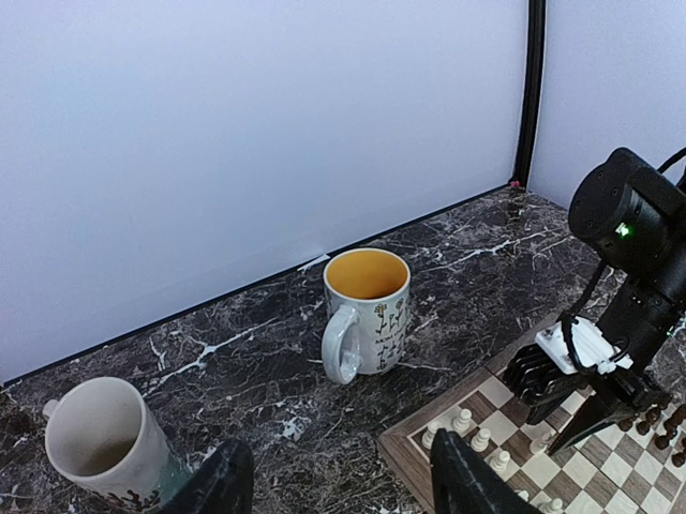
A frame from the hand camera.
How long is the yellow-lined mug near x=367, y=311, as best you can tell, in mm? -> 139 mm
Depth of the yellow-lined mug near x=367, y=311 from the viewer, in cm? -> 34.0 cm
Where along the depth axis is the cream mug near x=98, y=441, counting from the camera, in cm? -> 24.4 cm
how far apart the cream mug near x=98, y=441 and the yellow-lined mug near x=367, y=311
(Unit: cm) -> 27.5 cm
